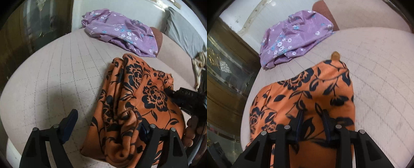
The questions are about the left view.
closer one? point x=136, y=112 / the beige quilted cushion at x=58, y=77
Point x=136, y=112
closer one? the purple floral garment at x=120, y=31 / point x=70, y=70
Point x=70, y=70
closer one? point x=141, y=52 / point x=91, y=100
Point x=91, y=100
